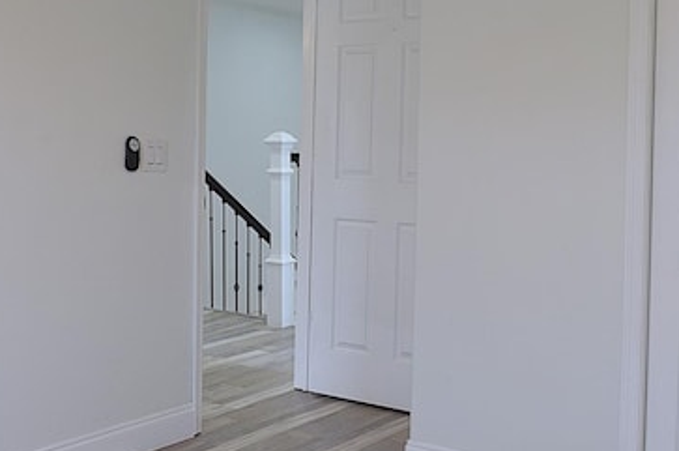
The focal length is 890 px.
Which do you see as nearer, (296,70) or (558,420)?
(558,420)

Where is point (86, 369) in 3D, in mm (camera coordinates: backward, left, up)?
(-3314, 935, -532)

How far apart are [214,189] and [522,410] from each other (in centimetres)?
398

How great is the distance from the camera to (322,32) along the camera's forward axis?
14.0ft

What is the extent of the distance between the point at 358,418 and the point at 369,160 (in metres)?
1.17

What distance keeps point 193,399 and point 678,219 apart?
2.05 metres

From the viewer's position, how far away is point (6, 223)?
298 cm

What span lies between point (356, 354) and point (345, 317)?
18cm

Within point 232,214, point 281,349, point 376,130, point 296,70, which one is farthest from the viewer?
point 296,70

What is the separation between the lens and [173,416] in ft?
12.1

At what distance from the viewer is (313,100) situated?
430 cm

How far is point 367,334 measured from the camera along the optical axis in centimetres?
424

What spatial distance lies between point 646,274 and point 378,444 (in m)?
1.40

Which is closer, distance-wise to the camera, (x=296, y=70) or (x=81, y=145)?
(x=81, y=145)

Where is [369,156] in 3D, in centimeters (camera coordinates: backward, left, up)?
(-415, -14, 32)

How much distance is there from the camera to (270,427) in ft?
12.9

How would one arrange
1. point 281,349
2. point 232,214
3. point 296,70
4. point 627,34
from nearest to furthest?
point 627,34
point 281,349
point 232,214
point 296,70

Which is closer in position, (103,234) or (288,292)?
(103,234)

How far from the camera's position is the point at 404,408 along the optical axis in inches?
164

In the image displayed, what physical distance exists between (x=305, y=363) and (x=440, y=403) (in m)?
1.27

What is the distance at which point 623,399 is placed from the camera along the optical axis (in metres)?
2.91

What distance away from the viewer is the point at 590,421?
2993 millimetres

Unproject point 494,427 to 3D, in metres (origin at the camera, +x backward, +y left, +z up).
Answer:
(-3.20, -0.54, -0.70)
